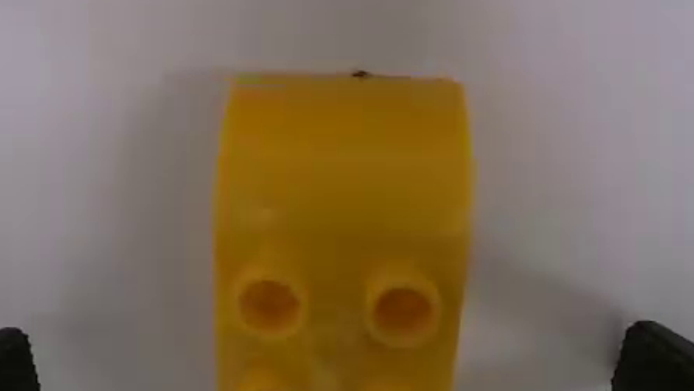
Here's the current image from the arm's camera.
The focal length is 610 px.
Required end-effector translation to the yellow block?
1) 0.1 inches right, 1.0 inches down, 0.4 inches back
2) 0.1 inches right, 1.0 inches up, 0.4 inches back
2
